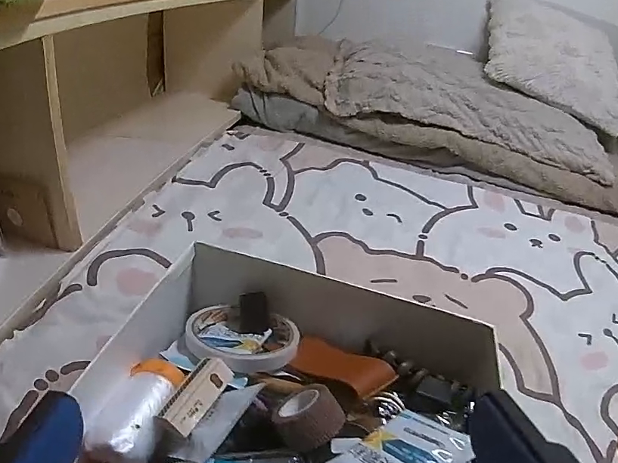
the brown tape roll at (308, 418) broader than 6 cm nope
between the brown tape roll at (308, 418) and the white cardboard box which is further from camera white cardboard box
